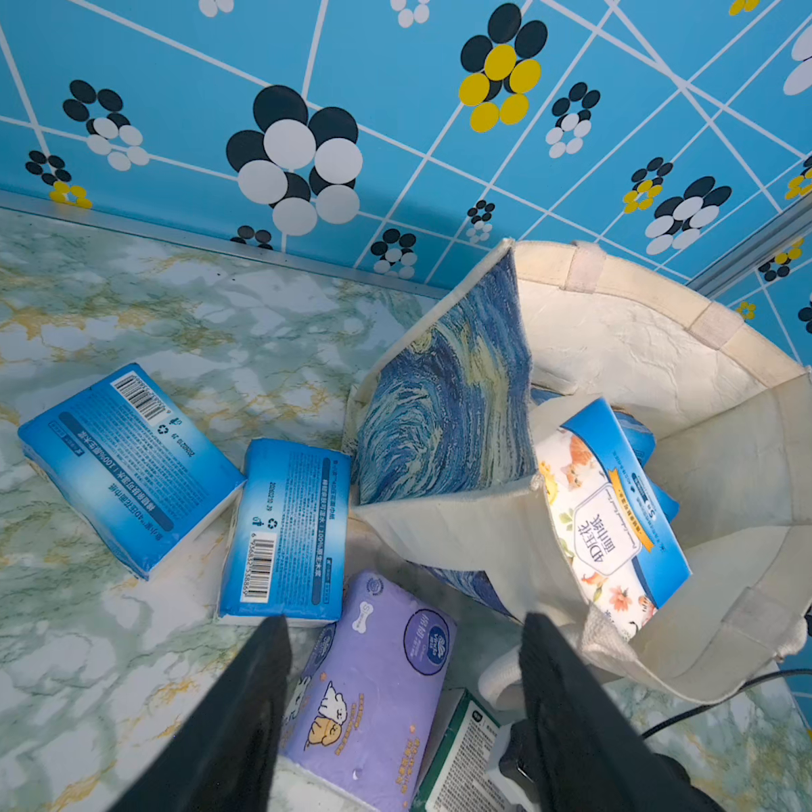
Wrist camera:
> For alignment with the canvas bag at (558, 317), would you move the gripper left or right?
right
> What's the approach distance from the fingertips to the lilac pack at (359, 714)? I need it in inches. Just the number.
5.3
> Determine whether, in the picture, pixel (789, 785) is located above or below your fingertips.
Below.
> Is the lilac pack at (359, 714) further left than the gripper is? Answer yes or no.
Yes.
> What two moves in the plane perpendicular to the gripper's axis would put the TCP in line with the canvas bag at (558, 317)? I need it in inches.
5.2 to the right, 1.4 down
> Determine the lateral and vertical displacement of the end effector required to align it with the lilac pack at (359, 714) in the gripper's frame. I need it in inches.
1.1 to the left, 10.7 down
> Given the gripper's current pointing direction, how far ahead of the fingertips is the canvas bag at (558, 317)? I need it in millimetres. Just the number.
294
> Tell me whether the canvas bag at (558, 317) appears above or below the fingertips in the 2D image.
Above.
